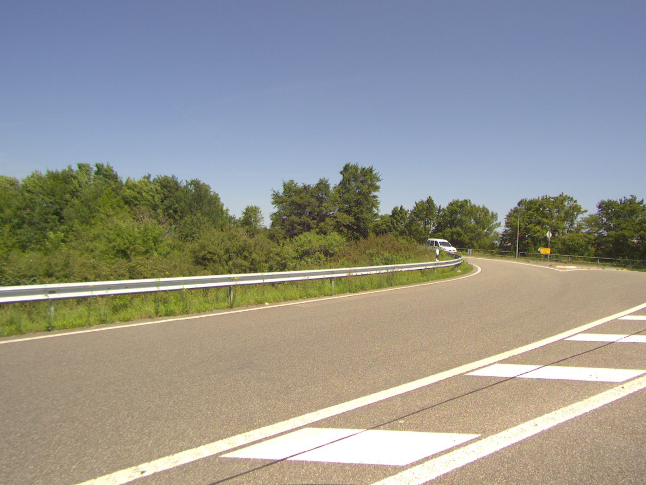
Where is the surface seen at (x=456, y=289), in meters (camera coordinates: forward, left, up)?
(12.67, -4.24, -1.45)

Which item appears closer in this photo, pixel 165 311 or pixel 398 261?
pixel 165 311

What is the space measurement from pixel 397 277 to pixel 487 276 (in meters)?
4.65

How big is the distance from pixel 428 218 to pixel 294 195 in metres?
33.6

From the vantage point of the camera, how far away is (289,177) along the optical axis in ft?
154

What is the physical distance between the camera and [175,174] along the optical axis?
72.8 m

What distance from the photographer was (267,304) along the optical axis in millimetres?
9834

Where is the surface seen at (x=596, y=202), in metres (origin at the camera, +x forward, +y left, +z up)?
(50.30, -34.40, 4.84)

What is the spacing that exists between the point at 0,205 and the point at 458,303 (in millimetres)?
57163

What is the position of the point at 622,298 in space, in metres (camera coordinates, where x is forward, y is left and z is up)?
(10.91, -8.17, -1.47)

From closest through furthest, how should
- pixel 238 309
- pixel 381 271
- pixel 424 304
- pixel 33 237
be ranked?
pixel 238 309 < pixel 424 304 < pixel 381 271 < pixel 33 237

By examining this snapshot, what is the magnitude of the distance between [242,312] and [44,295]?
356 centimetres

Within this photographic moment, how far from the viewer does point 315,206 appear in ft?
141

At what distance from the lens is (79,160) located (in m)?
66.2

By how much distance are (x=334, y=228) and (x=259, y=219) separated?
35.1 metres

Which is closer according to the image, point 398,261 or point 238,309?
point 238,309

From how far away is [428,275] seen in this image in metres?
17.5

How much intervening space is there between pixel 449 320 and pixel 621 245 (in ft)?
164

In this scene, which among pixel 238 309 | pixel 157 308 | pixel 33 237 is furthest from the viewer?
pixel 33 237

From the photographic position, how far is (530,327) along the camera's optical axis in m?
7.24

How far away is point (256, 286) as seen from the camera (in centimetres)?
1283

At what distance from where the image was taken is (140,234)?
29077mm

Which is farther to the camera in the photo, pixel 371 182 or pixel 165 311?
pixel 371 182
